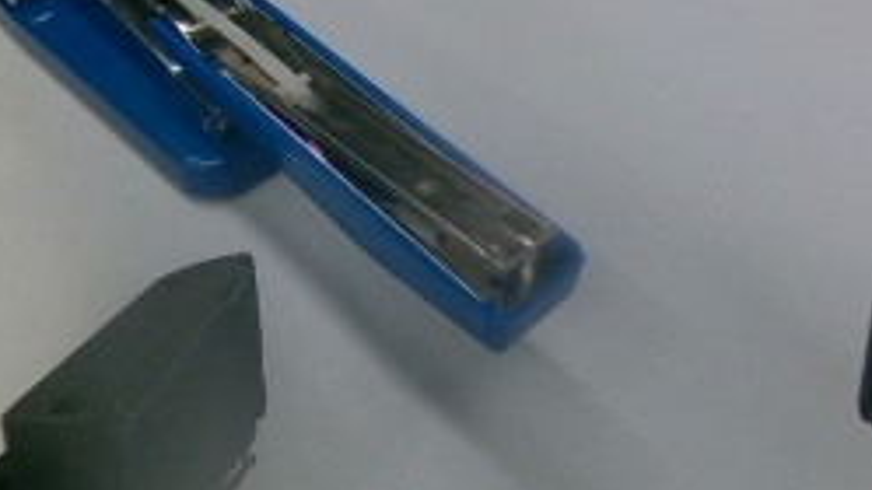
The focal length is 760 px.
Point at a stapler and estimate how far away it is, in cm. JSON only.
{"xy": [281, 110], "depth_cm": 16.2}
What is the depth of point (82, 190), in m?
0.183
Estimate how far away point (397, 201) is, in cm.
14.5
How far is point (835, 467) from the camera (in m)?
0.158
